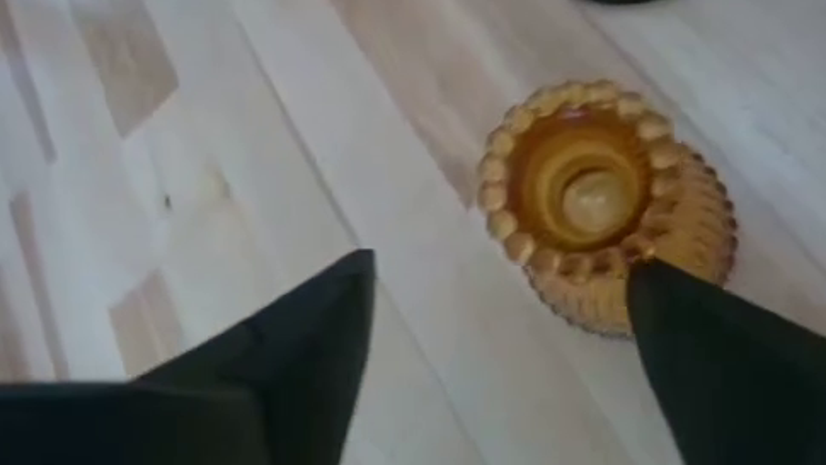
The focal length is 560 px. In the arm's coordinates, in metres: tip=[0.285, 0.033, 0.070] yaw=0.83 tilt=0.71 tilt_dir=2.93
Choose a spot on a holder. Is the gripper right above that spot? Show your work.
Holder: pixel (603, 203)
Where the gripper would land: (503, 273)
Gap right in the picture ≈ 0.020 m
Gap up in the picture ≈ 0.014 m
Picture right, in the arm's axes = (cos(yaw), sin(yaw)) = (cos(0.83), sin(0.83)) = (0.675, 0.738)
Picture up, in the arm's axes = (-sin(yaw), cos(yaw)) = (-0.738, 0.675)
Move = gap right × picture right + gap up × picture up = 0.020 × (0.675, 0.738) + 0.014 × (-0.738, 0.675) = (0.003, 0.024) m
Target = tip + move = (0.285, 0.033) + (0.003, 0.024) = (0.288, 0.057) m
Length of the move = √(0.003² + 0.024²) = 0.024 m
Lined up (within 0.02 m)? 0.024 ≥ 0.02, so no
